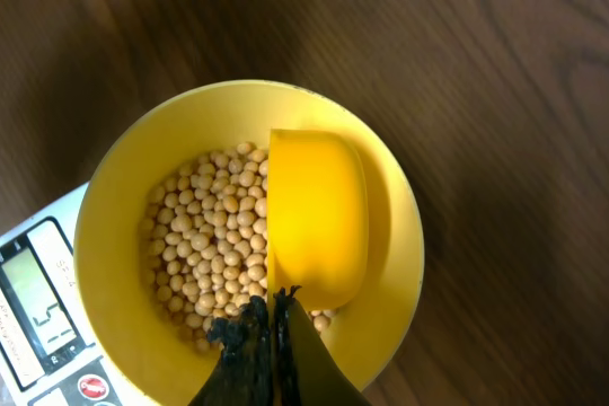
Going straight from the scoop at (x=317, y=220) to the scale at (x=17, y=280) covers 15.8 cm.
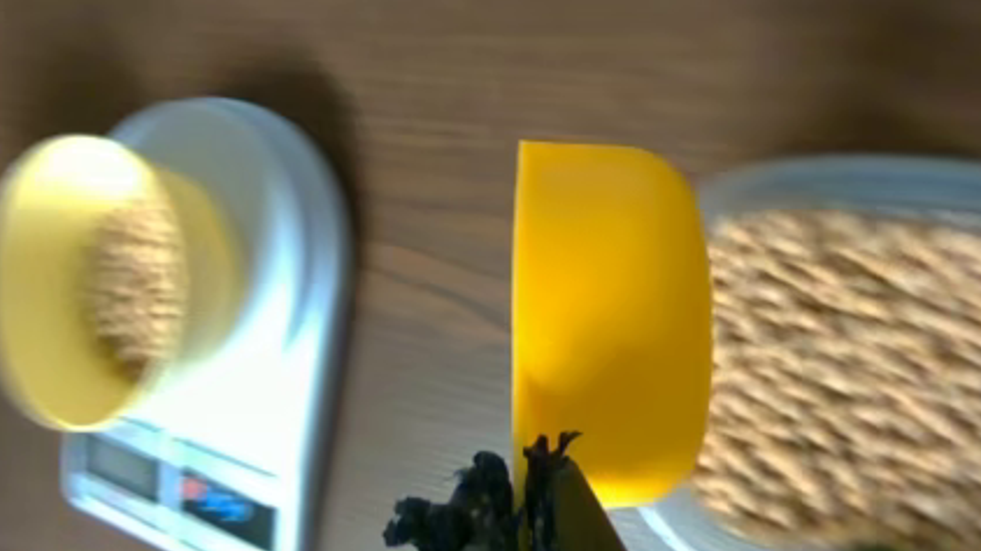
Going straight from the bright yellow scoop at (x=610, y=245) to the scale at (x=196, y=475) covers 31.0 cm.
